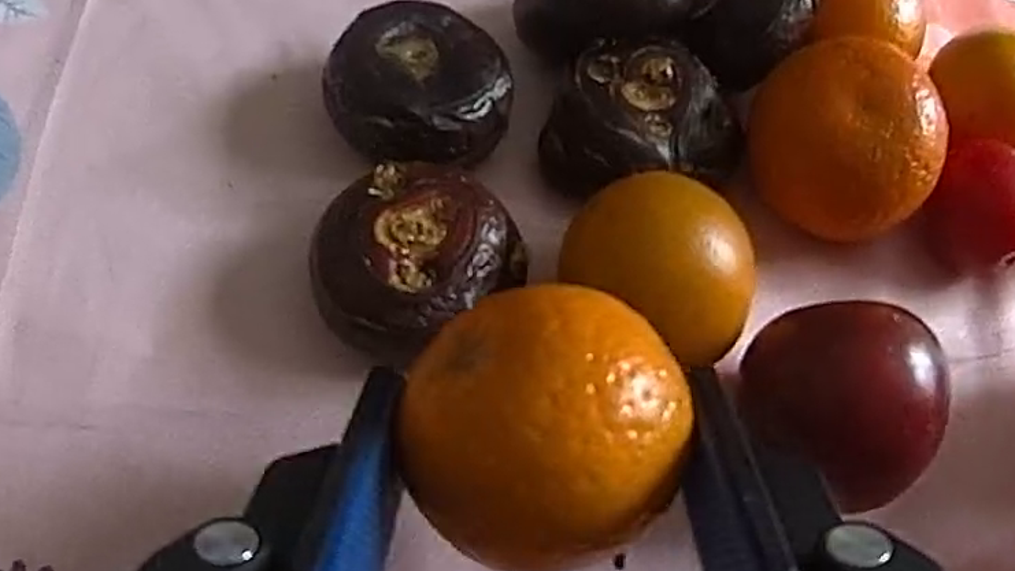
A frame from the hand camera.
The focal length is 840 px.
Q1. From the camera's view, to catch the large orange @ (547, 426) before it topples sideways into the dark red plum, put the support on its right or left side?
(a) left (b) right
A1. b

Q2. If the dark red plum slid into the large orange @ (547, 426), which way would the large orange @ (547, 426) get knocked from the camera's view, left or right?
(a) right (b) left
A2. b

